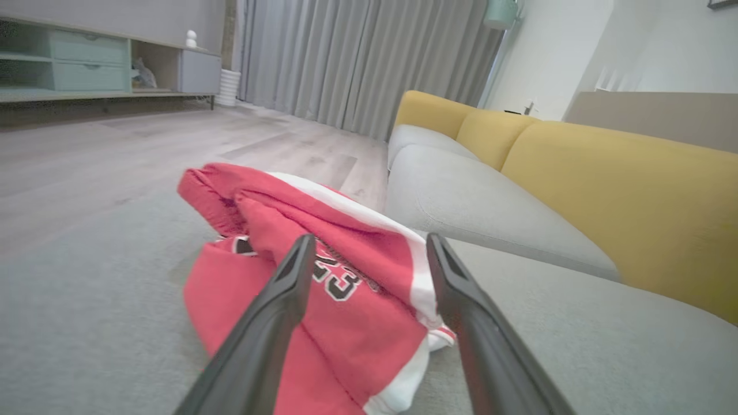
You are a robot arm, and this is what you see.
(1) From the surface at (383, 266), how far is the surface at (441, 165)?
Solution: It's about 3.3 feet.
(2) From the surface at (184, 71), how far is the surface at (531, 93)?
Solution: Roughly 8.6 feet in a straight line.
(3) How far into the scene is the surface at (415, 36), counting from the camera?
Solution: That's 10.2 feet.
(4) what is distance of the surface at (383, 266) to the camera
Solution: The camera is 0.6 feet from the surface at (383, 266).
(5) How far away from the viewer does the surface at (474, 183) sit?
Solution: Roughly 3.1 feet from the viewpoint.
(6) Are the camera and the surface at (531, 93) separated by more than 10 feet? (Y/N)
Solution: N
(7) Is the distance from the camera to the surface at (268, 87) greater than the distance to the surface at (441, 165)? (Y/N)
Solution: Y
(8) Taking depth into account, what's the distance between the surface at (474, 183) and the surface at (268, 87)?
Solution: 10.6 feet
